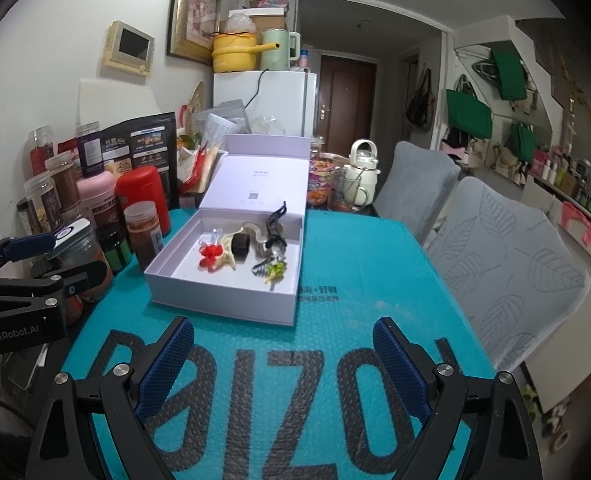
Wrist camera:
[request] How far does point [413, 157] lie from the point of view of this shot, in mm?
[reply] 909 millimetres
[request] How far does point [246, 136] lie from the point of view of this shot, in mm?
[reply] 590 millimetres
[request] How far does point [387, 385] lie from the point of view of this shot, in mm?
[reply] 242 millimetres
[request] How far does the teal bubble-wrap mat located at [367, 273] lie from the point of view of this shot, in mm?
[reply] 427 millimetres
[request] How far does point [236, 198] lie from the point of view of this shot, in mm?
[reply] 499 millimetres
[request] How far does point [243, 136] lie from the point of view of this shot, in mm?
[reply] 590 millimetres
